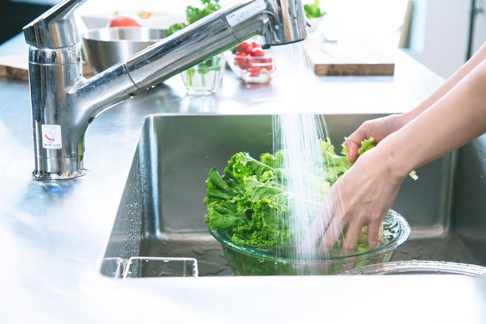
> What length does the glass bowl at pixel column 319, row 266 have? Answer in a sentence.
Based on the photo, the length of the glass bowl at pixel column 319, row 266 is estimated at 0.25 m.
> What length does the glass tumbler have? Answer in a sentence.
Based on the photo, the length of the glass tumbler is estimated at 0.09 m.
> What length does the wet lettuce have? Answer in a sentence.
Based on the photo, the length of the wet lettuce is estimated at 0.27 m.
